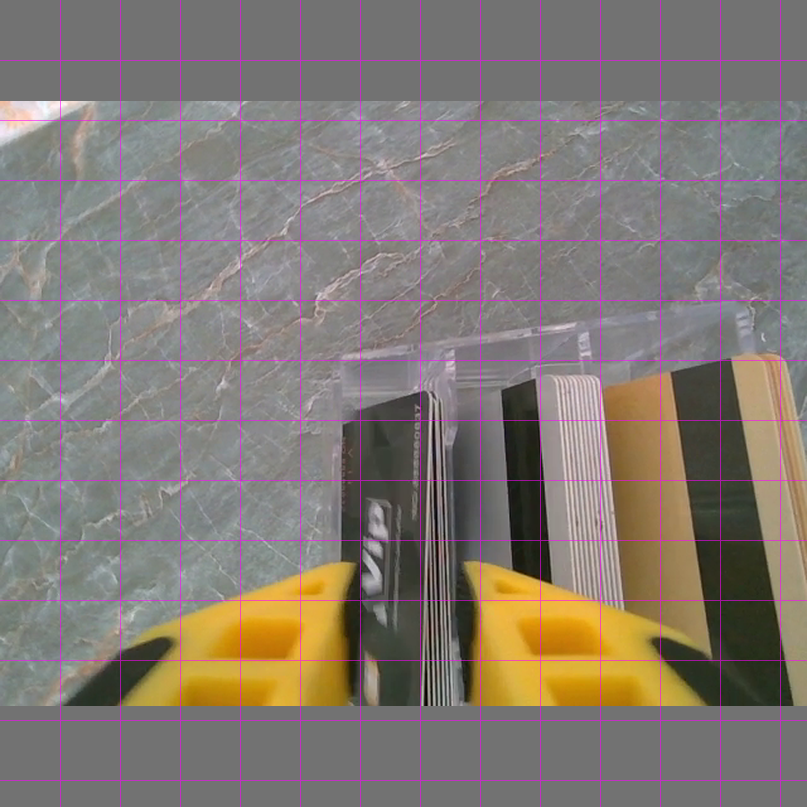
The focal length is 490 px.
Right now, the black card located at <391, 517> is 41 millimetres from the gripper tips.
